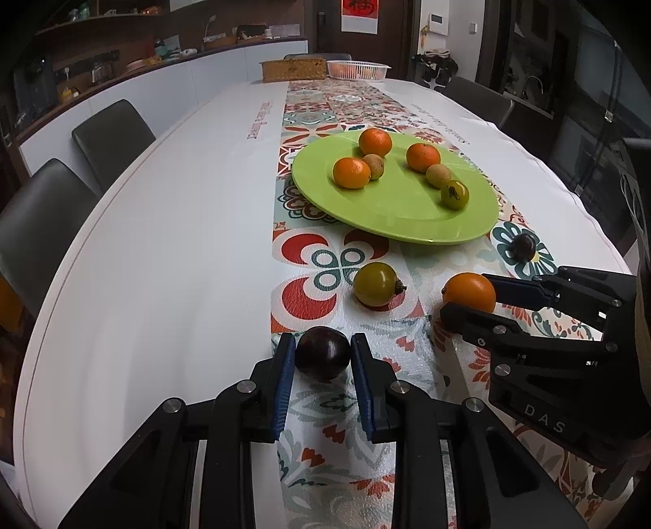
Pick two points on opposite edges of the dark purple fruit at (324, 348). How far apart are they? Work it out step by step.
True size ≈ 2.6 cm
Edges: (313, 378), (333, 329)
Size in pixels = √((333 − 313)² + (378 − 329)²) = 53 px
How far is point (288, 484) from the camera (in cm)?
9.6
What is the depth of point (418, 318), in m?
0.16
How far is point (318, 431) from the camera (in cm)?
11.5
